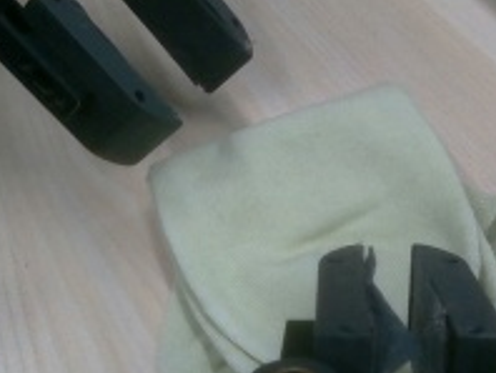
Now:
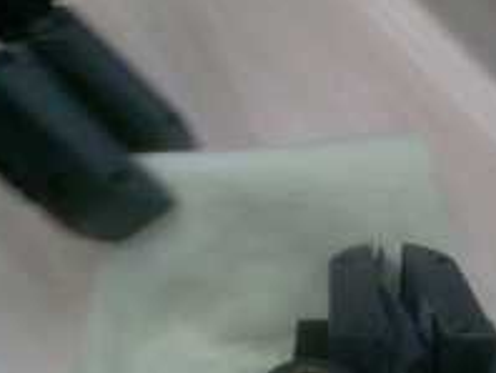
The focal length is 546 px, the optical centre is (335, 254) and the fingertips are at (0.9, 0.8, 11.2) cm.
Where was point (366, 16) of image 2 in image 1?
out of view
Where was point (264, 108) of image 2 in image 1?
[310, 54]
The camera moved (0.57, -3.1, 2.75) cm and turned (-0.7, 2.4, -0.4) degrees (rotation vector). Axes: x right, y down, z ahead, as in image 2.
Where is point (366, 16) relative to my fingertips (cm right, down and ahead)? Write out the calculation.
Same point in image 1: out of view, so can't triangulate
Depth ≈ 19.9 cm
Right of the camera = (x - centre x) × depth / focal length = (366 - 335) × 19.9 / 546 = 1.1 cm
Down from the camera = (y - centre y) × depth / focal length = (16 - 254) × 19.9 / 546 = -8.7 cm
From the fingertips = (right, down, depth) - fingertips = (1.1, -8.7, 19.9) - (0.9, 0.8, 11.2) = (0.2, -9.5, 8.7) cm
Between the fingers? no
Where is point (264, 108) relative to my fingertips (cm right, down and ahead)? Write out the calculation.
Same point in image 1: (310, 54)
Lens distortion: small
With the camera's turn undone = (310, 54) rotated by (0.7, -2.4, 0.4) degrees = (288, 46)
Disparity in y = 46 - 108 = -62 px
Pixels from centre = 46 - 254 = -208 px
Depth = (focal length × move down - pixels from centre × move ahead) / disparity = (546 × (-3.1) - (-208) × 2.75) / (-62) = (-1692.6 - (-572)) / (-62) = -1120.6 / (-62) = 18.1 cm
Right of the camera = (x - centre x) × depth / focal length = (264 - 335) × 18.1 / 546 = -2.4 cm
Down from the camera = (y - centre y) × depth / focal length = (108 - 254) × 18.1 / 546 = -4.8 cm
From the fingertips = (right, down, depth) - fingertips = (-2.4, -4.8, 18.1) - (0.9, 0.8, 11.2) = (-3.3, -5.6, 6.9) cm
Between the fingers? no
